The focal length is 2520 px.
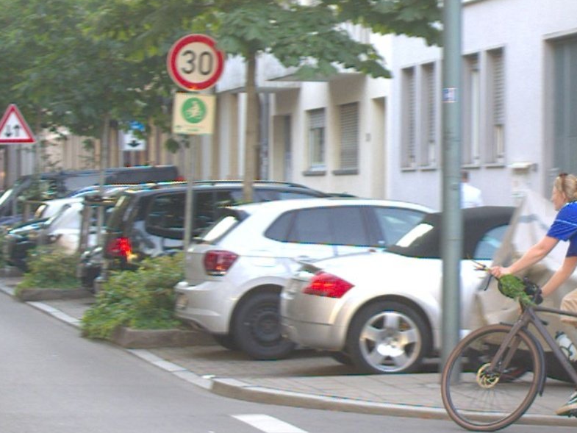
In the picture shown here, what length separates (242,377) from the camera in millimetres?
21198

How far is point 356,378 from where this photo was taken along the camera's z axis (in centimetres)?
2107

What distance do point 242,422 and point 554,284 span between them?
242cm

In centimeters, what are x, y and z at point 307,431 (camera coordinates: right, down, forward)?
(12, 133, 1574)

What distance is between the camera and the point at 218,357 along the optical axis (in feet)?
78.1

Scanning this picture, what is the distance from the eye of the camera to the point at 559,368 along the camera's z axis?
1542 cm

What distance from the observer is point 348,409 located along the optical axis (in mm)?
17355

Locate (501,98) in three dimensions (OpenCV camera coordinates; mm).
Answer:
(3275, -1793, 38660)

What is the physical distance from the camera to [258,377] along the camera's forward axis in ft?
69.6

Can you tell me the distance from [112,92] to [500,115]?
20.3 feet

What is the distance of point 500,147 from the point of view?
3868cm

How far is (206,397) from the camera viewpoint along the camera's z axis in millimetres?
19215

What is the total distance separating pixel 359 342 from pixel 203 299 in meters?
3.66

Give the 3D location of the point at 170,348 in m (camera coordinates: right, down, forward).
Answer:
(-1.14, 1.26, 24.35)

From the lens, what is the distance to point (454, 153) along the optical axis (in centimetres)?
4141
